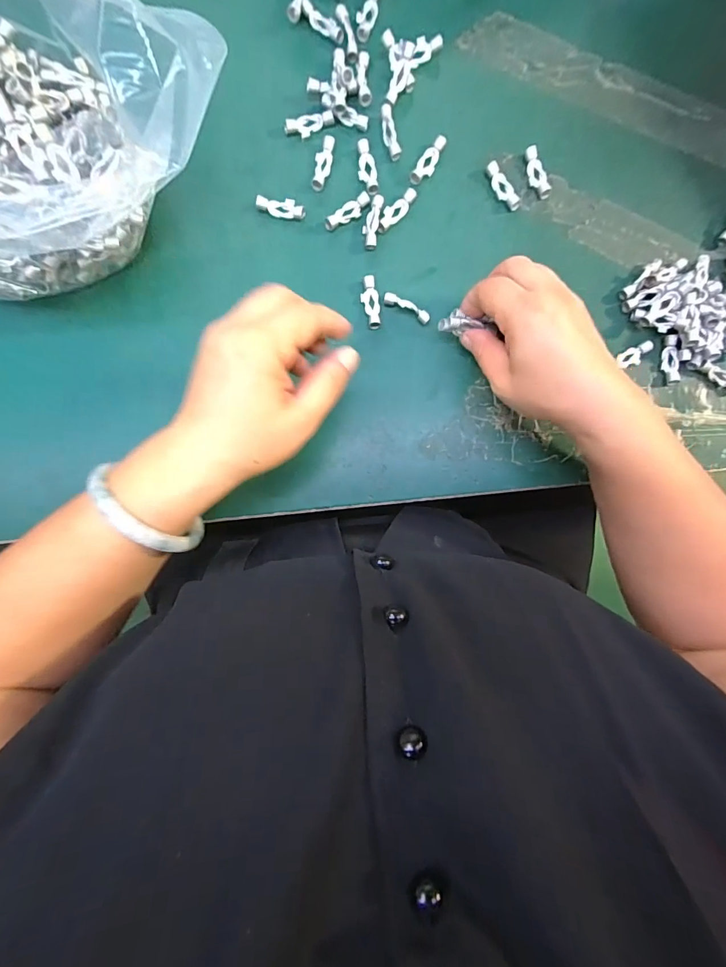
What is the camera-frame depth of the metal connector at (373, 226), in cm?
30.9
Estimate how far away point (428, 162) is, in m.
0.309
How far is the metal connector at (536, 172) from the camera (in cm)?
31.5
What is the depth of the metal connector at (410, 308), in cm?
30.6
